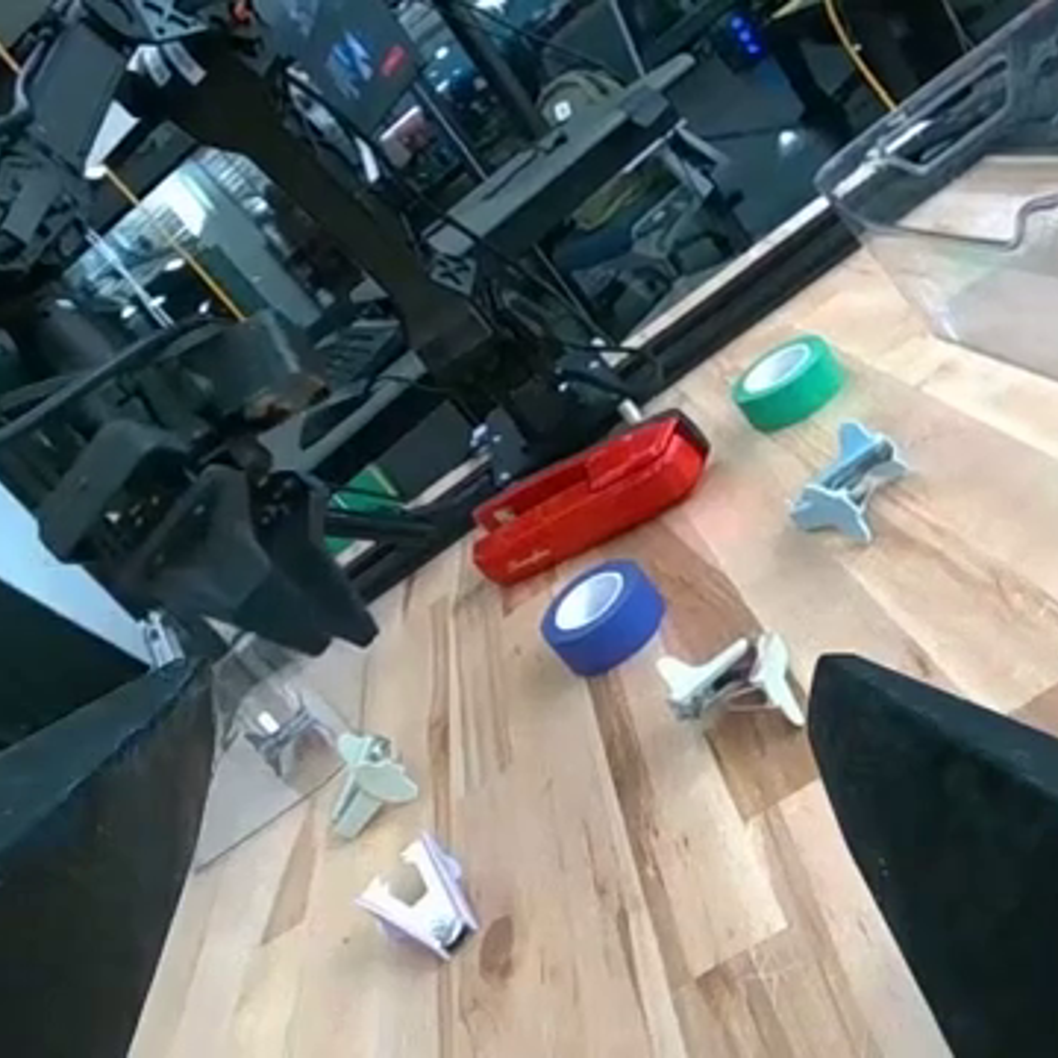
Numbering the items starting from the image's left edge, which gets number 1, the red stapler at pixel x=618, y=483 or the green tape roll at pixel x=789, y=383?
the red stapler

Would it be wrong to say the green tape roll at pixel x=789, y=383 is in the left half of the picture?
yes

